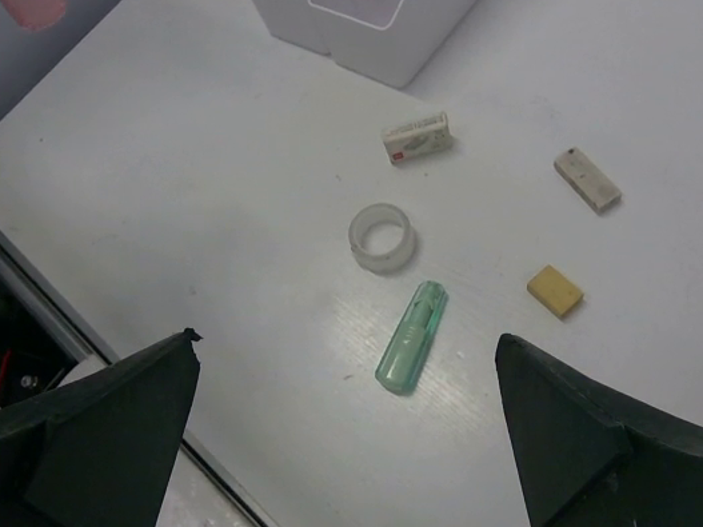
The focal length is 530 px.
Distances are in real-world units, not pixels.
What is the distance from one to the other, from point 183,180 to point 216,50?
169 millimetres

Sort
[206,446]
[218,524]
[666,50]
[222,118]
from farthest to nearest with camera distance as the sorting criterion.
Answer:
1. [222,118]
2. [666,50]
3. [206,446]
4. [218,524]

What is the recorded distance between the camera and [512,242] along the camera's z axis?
0.39 metres

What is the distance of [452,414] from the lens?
0.35 m

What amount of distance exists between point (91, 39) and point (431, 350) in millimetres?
581

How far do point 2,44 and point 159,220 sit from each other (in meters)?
0.36

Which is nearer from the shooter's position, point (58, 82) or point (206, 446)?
point (206, 446)

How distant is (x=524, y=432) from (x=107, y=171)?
0.54 m

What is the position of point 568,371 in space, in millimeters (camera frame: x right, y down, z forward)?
(47, 23, 110)

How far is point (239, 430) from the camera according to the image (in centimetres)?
39.0

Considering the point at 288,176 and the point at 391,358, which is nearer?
the point at 391,358

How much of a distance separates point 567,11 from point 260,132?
302mm

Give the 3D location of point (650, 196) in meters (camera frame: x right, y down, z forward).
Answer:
(0.218, -0.049, 0.376)

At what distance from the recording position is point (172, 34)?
61.5cm

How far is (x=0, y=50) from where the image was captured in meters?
0.64

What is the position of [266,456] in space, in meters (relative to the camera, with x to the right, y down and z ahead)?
(-0.062, 0.140, 0.375)

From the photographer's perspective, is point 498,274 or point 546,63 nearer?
point 498,274

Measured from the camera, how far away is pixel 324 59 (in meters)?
0.53

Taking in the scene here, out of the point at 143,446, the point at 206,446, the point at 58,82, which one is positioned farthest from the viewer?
the point at 58,82

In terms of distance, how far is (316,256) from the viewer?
0.43 m

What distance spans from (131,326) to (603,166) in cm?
41.0

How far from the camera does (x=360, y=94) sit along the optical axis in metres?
0.49

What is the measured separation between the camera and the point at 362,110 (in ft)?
1.59
